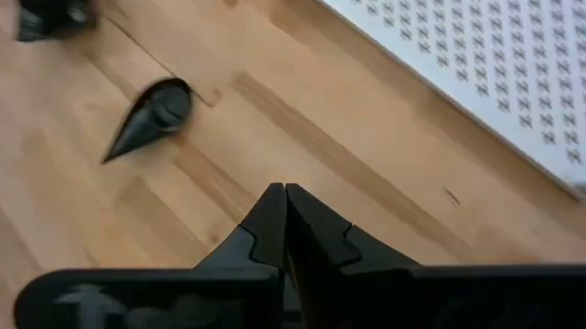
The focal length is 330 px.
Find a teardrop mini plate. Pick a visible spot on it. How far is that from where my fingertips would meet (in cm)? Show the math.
Where the fingertips would meet: at (292, 201), depth ~ 10.9 cm
Teardrop mini plate: at (152, 115), depth ~ 27.6 cm
Ahead = object depth - fingertip depth = 27.6 - 10.9 = 16.7 cm
Right of the fingertips ~ -10.0 cm
Down from the fingertips ~ -4.3 cm
Total distance = sqrt(ahead**2 + right**2 + down**2) = sqrt(16.7**2 + (-10.0)**2 + (-4.3)**2) = 19.9 cm
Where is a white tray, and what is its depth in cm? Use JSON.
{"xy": [464, 46], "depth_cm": 22.4}
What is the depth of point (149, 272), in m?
0.036
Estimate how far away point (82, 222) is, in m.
0.305
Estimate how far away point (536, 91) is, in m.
0.208
